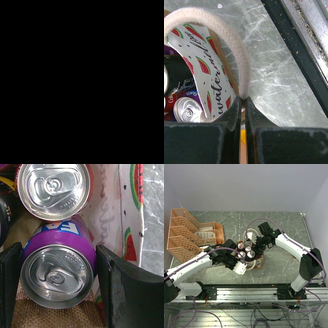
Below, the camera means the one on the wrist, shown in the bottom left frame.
The lateral move that lines the hand up with the red can seen at <53, 184> is 0.7 centimeters left.
The horizontal offset in the image from the tool tip to the purple can seen at <57, 272> is 0.3 centimeters left.
For the fingertips to be even with the red can seen at <53, 184>, the arm must advance 1.8 centimeters.
